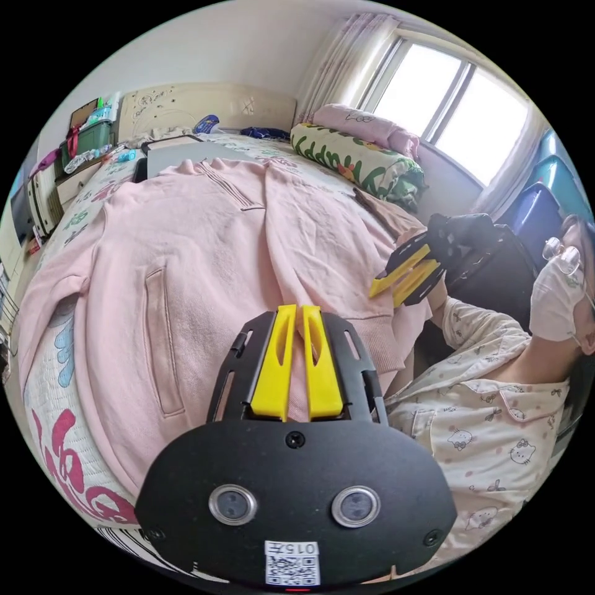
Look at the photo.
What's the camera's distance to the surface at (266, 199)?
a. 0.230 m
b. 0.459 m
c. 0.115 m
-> b. 0.459 m
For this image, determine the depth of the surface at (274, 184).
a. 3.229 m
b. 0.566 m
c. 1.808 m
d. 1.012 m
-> b. 0.566 m
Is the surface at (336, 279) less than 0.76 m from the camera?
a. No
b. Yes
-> b. Yes
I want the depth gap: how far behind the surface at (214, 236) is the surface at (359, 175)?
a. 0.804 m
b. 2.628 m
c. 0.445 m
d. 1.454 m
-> a. 0.804 m
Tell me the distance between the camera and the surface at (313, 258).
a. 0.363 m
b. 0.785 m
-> a. 0.363 m
